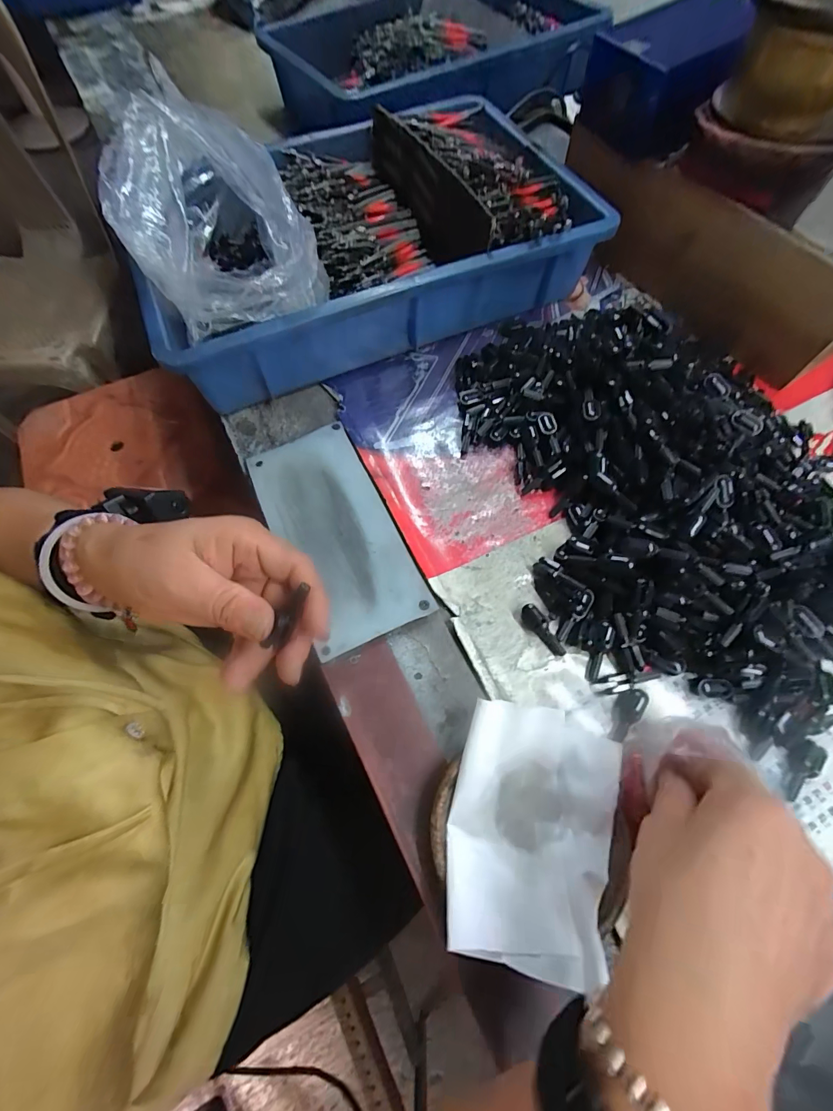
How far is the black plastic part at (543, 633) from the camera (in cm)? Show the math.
Opposite edges: (522, 607), (563, 656)
Real size ≈ 4.7 cm
Size in pixels = sqrt((563 - 522)^2 + (656 - 607)^2) = 64 px
Focal length ≈ 410 px
Distance = focal length * real size / size in pixels = 410 * 4.7 / 64 = 30.1 cm
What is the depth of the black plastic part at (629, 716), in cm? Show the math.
Opposite edges: (637, 688), (614, 740)
Real size ≈ 3.9 cm
Size in pixels = sqrt((637 - 614)^2 + (740 - 688)^2) = 57 px
Distance = focal length * real size / size in pixels = 410 * 3.9 / 57 = 28.1 cm
